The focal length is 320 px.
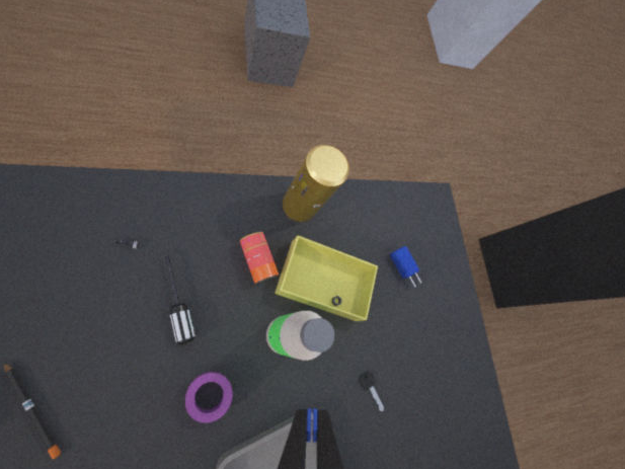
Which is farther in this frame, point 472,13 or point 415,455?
point 472,13

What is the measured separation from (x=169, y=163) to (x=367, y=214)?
1043mm

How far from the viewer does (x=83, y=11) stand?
135.8cm

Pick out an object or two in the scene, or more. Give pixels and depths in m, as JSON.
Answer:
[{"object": "battery", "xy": [258, 257], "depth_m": 0.411}, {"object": "nut", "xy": [339, 300], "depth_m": 0.453}, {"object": "bottle", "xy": [300, 335], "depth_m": 0.299}, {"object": "screwdriver", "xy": [179, 315], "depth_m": 0.376}, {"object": "key", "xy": [370, 384], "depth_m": 0.436}, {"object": "can", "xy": [315, 182], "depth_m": 0.360}]

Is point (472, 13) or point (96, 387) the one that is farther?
point (472, 13)

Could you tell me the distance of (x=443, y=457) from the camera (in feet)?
1.45

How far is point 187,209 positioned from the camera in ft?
1.42

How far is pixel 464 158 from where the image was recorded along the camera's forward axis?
1802mm

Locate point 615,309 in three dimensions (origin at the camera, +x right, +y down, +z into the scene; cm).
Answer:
(174.7, 43.2, 182.1)

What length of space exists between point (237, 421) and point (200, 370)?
0.07 m

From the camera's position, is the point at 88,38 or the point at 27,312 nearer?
the point at 27,312

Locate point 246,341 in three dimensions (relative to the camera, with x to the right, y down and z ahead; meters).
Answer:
(-0.084, 0.137, 0.408)

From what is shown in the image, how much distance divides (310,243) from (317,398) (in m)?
0.20

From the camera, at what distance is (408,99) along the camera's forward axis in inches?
70.98

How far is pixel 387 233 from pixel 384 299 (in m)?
0.11

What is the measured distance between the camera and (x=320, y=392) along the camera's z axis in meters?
0.42

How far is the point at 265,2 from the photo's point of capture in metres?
1.28

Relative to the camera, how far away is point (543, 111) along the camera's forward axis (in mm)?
2169
